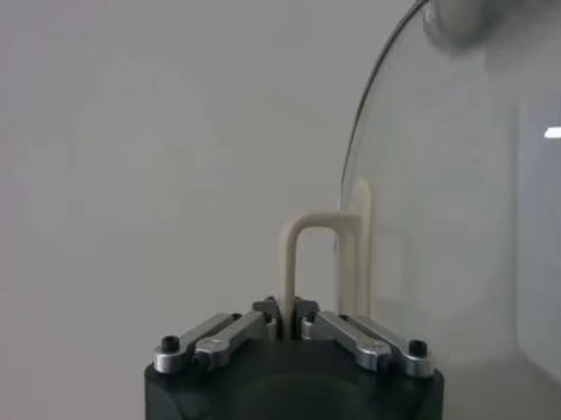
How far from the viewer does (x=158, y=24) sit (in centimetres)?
57.9

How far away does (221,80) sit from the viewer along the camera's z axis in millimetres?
590

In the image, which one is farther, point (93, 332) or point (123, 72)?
point (93, 332)

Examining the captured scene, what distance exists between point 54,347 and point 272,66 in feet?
2.055

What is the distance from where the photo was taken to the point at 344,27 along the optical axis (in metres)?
0.575

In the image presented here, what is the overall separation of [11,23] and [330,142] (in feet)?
1.819

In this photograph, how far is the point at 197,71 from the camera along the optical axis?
585 millimetres

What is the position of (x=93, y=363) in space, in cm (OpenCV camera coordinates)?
(-33.8, 27.7, 66.2)

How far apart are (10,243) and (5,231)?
2.4cm

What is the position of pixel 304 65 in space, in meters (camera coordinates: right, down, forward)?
(0.037, -0.224, 0.585)

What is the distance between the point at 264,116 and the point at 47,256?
1.486 ft

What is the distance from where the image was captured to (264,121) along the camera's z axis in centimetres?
59.9

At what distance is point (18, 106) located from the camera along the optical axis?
60.9 centimetres

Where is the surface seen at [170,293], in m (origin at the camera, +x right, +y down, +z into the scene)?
(-0.189, 0.145, 0.641)

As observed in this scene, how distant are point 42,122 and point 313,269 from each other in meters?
0.513

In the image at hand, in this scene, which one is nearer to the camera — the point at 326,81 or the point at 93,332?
the point at 326,81

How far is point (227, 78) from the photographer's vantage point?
59.0 cm

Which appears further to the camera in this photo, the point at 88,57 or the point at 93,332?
the point at 93,332

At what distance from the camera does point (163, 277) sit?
0.639 meters

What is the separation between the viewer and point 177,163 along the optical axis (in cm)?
61.0

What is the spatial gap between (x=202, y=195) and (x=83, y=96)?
0.816ft
